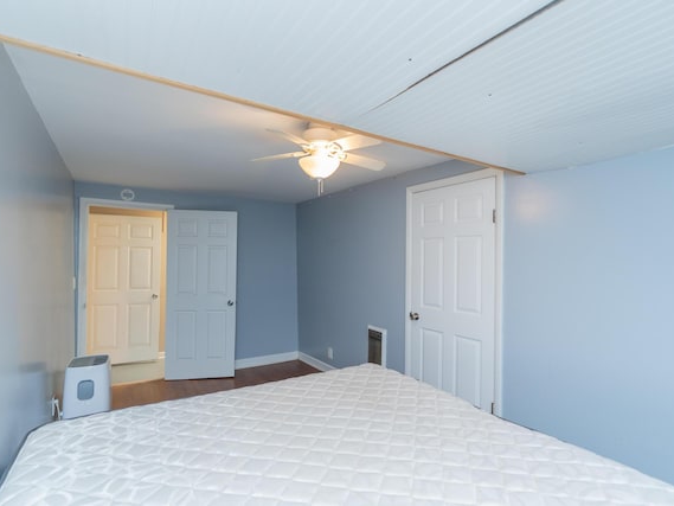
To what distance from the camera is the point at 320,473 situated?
112 centimetres

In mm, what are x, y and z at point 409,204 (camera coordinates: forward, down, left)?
(3174, -449, -664)

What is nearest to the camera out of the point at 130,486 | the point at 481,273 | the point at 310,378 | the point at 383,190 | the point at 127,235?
the point at 130,486

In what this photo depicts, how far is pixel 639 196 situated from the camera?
1.85m

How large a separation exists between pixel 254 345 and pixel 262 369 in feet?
1.11

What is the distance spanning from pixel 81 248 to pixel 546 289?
430 centimetres

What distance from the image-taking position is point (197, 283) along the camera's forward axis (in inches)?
165

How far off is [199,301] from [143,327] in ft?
4.17

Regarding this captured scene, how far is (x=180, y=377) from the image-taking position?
4.04 m

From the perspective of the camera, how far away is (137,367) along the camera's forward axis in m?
4.53

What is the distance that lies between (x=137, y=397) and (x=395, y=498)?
3441 mm

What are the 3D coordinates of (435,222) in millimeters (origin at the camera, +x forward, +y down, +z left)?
(2941, -264, -836)

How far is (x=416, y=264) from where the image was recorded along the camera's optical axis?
3.10 metres

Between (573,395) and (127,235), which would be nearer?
(573,395)

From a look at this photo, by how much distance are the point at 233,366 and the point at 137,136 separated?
9.73 ft

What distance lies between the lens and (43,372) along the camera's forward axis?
2034 millimetres

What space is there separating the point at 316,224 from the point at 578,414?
327cm

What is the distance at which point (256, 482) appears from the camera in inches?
42.0

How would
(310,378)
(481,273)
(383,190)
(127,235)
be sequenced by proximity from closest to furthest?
(310,378) < (481,273) < (383,190) < (127,235)

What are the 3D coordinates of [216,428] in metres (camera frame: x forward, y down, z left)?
(1.40, 0.72, 0.50)

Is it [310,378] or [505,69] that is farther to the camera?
[310,378]

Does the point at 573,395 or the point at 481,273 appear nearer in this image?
the point at 573,395

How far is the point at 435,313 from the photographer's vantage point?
293cm
